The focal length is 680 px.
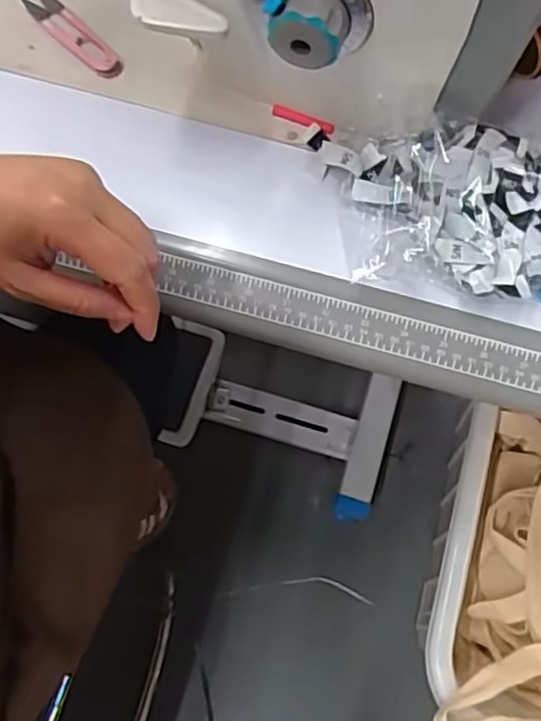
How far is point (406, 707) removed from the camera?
0.974m

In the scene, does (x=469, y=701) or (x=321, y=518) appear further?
(x=321, y=518)

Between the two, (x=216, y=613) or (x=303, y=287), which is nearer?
(x=303, y=287)

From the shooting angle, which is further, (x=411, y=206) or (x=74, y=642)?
(x=74, y=642)

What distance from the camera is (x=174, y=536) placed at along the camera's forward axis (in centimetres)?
105.4

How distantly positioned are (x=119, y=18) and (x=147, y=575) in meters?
0.793

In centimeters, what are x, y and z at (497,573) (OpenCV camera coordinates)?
(26.0, 24.3, 77.6)

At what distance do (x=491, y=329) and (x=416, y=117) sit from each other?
0.460 feet

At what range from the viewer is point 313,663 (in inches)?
39.60

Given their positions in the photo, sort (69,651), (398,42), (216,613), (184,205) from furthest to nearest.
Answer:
(216,613), (69,651), (184,205), (398,42)

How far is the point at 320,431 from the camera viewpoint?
1096 millimetres

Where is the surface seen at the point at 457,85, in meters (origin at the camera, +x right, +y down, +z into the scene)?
(0.112, -0.164, 0.390)

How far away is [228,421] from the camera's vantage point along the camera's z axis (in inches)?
43.58

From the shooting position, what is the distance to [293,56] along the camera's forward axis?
1.195 feet

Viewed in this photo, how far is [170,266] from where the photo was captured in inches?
17.05

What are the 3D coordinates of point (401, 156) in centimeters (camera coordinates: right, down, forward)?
(8.6, -13.4, 43.2)

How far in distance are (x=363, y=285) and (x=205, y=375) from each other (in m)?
0.679

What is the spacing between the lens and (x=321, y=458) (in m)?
1.092

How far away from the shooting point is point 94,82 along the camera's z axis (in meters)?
0.471

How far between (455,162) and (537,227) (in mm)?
65

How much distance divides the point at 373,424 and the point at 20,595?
26.68 inches

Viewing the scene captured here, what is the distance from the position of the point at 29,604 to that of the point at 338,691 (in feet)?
2.052

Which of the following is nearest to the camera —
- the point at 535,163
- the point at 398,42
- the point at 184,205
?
the point at 398,42
